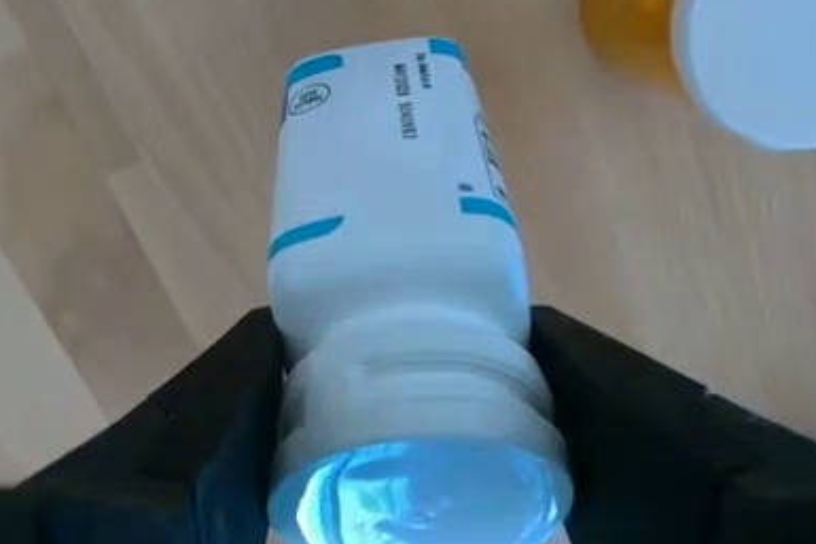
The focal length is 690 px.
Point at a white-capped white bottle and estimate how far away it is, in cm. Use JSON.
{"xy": [422, 479], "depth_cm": 8.2}
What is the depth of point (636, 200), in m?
0.188
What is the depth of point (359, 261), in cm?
9.4
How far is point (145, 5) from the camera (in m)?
0.173
